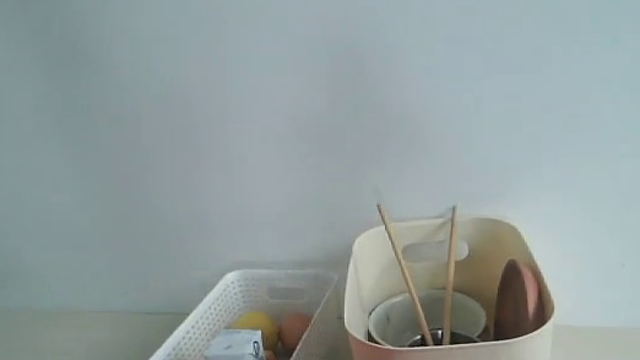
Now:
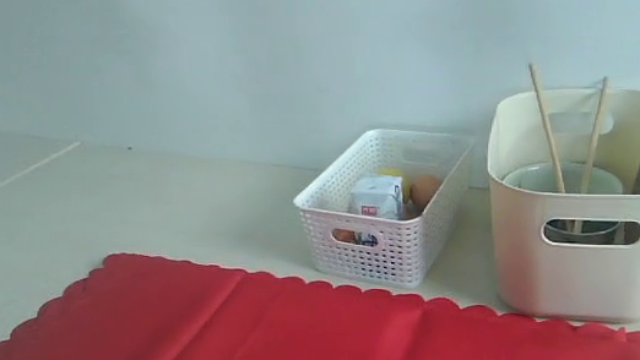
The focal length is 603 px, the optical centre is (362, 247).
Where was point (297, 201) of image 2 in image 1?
out of view
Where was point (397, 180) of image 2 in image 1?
[257, 335]
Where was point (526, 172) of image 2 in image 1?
[392, 303]
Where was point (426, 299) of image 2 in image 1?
out of view
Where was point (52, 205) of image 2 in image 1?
out of view
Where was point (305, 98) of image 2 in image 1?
[159, 242]
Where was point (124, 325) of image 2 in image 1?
out of view
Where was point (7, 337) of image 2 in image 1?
out of view
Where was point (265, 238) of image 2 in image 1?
out of view
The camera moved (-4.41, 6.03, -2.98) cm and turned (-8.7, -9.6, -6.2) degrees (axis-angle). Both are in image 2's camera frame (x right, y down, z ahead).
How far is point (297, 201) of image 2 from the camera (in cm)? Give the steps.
Same point in image 1: out of view, so can't triangulate
Depth by eye ≈ 65.5 cm
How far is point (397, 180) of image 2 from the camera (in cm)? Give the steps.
Same point in image 1: (257, 335)
Lens distortion: small
Without the rotation = (257, 335) rotated by (8.7, 9.6, 6.2) degrees = (356, 236)
Parallax in y = 236 − 180 = 56 px
Pixels from centre = 236 − 247 = -11 px
Depth = (focal length × move down − pixels from centre × move ahead) ÷ parallax = (603 × 6.03 − (-11) × (-2.98)) ÷ 56 = (3636.09 − 32.78) ÷ 56 = 3603.31 ÷ 56 = 64.3 cm
